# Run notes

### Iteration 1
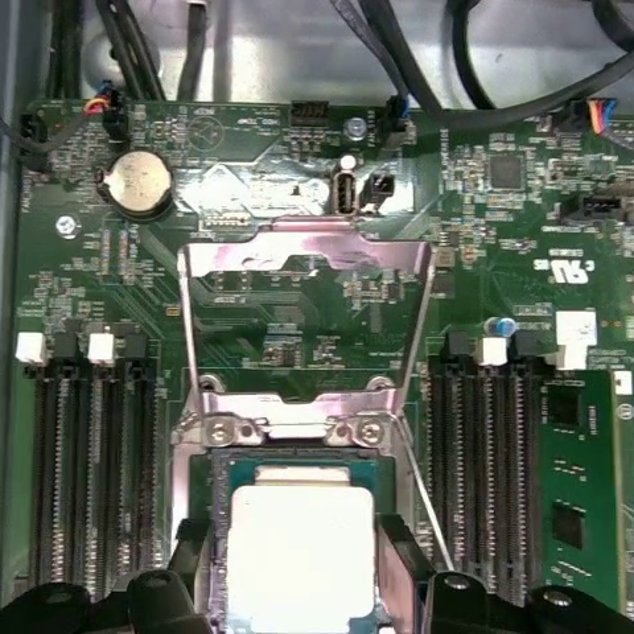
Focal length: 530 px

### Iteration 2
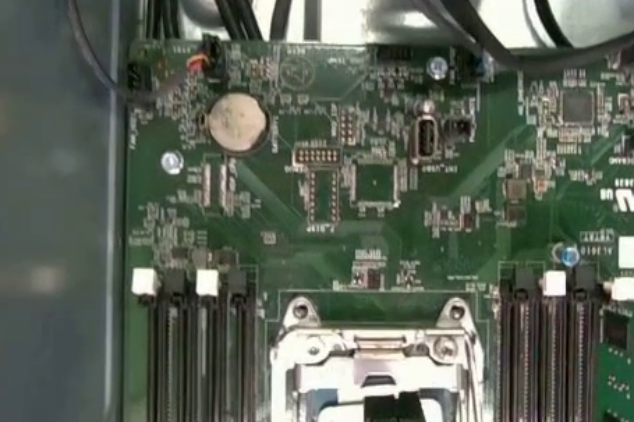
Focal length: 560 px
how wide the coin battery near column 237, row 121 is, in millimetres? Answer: Roughly 22 mm
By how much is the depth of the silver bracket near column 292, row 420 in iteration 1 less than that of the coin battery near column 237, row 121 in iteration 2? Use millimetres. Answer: 28 mm
